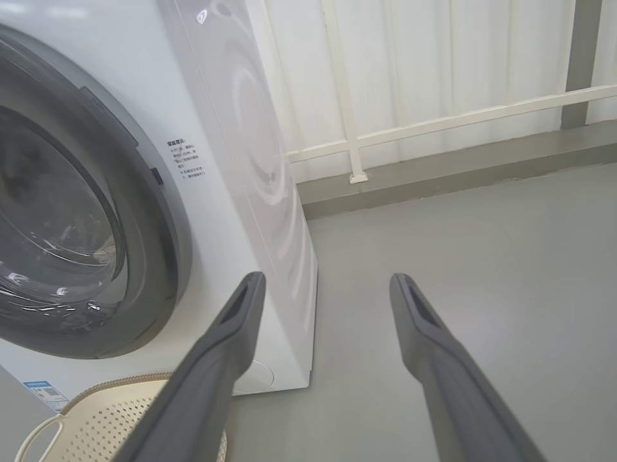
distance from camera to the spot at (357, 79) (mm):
1261
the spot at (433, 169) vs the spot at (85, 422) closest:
spot at (85, 422)
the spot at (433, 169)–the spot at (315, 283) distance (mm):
756
